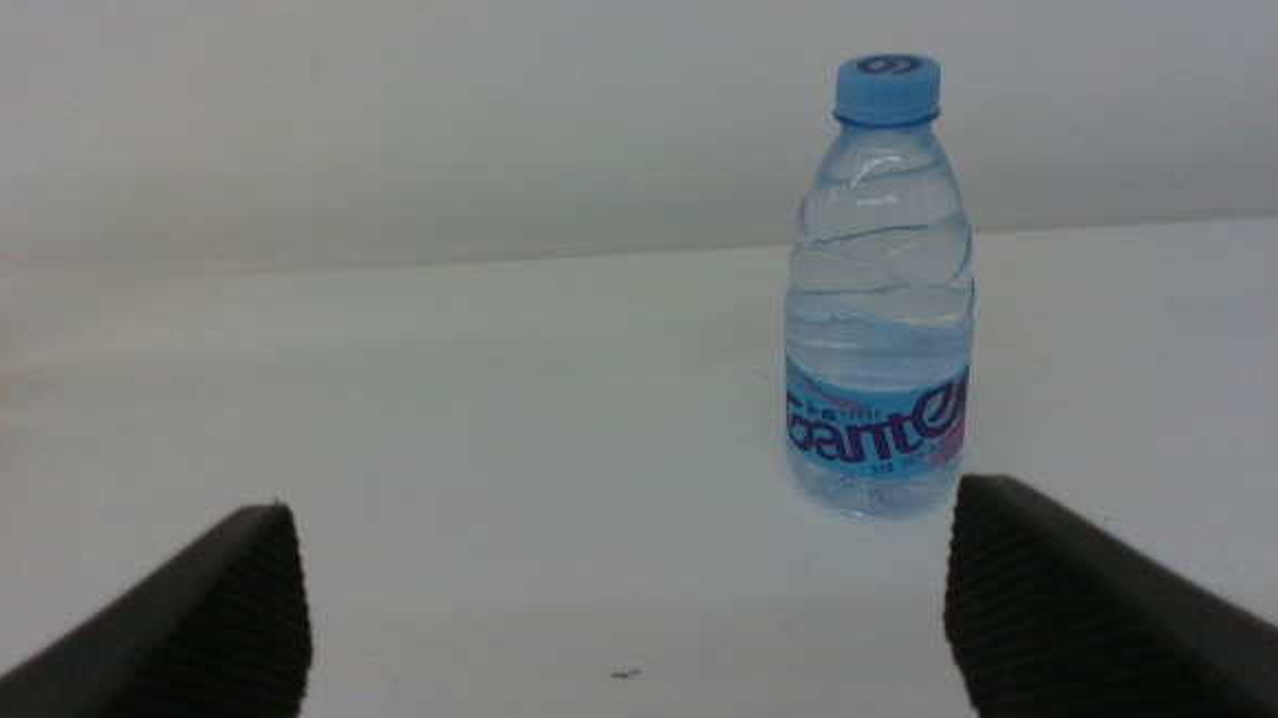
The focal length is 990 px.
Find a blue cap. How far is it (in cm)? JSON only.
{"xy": [889, 82], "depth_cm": 30.4}
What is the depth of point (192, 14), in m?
0.600
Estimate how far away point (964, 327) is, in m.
0.337
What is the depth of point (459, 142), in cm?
63.4
